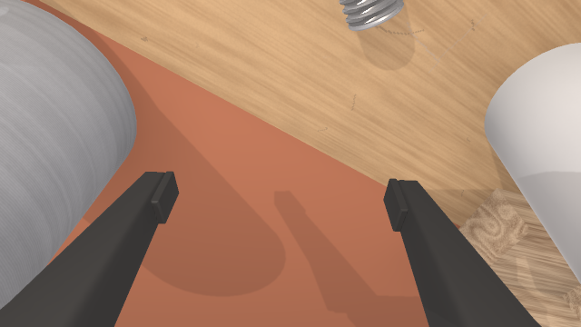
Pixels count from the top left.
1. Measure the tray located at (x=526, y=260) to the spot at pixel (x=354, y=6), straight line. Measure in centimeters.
21.1 centimetres
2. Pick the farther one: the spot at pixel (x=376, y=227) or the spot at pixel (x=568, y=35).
the spot at pixel (x=376, y=227)
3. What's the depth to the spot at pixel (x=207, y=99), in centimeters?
14.5 centimetres
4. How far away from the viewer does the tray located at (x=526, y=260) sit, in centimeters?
20.8 centimetres
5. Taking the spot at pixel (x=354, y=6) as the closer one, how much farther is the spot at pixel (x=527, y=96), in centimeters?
2.0 centimetres
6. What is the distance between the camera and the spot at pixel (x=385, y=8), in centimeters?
9.8 centimetres
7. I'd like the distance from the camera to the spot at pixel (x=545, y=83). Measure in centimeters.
11.7 centimetres
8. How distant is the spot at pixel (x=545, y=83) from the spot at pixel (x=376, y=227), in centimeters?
11.6 centimetres
